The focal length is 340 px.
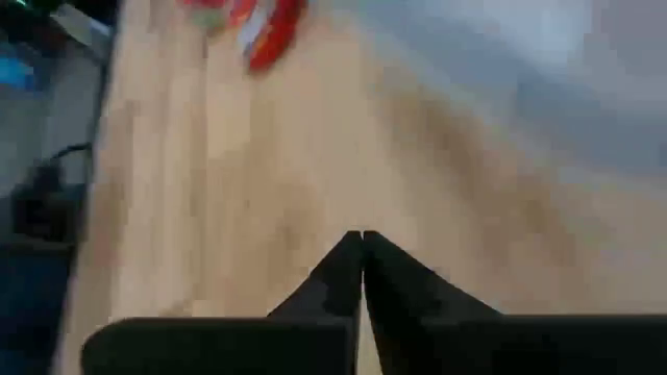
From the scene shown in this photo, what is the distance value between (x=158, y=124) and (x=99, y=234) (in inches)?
4.75

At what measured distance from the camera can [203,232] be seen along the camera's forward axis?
25.2 centimetres

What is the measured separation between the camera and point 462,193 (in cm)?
17.2

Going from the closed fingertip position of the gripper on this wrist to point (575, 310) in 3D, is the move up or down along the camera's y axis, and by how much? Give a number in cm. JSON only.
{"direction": "down", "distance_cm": 3.1}

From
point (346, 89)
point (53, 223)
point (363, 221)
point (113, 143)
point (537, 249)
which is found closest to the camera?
point (537, 249)

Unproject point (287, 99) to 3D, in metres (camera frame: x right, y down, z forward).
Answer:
(-0.035, -0.069, 0.260)

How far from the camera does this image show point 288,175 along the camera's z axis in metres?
0.232

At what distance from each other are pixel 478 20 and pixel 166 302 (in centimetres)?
28.5

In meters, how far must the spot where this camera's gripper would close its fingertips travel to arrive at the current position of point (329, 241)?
0.091

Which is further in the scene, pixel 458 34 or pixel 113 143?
pixel 113 143

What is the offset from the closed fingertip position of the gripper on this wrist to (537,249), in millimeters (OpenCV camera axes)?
(80, 8, 38)

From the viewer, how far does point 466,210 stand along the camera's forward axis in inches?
6.60

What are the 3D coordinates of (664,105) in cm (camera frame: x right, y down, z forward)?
(14.3, -3.6, 14.4)

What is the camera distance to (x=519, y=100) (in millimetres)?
174

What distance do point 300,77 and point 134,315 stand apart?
0.730ft

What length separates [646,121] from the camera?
145mm

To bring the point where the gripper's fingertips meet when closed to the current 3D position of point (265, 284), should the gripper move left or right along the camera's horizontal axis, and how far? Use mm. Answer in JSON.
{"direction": "left", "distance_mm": 53}

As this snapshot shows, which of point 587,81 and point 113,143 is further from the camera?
point 113,143

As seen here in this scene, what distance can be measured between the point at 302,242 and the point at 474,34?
163 millimetres

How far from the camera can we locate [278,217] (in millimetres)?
223

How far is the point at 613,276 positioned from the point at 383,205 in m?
0.105

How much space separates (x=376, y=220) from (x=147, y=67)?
0.359 meters

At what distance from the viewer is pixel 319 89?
24.7 cm

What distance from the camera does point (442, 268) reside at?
0.164m

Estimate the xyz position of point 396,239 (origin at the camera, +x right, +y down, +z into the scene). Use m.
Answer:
(0.034, 0.027, 0.180)

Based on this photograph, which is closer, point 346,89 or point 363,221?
point 363,221

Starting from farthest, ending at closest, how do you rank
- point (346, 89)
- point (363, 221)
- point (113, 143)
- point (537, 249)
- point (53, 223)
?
point (113, 143) → point (53, 223) → point (346, 89) → point (363, 221) → point (537, 249)
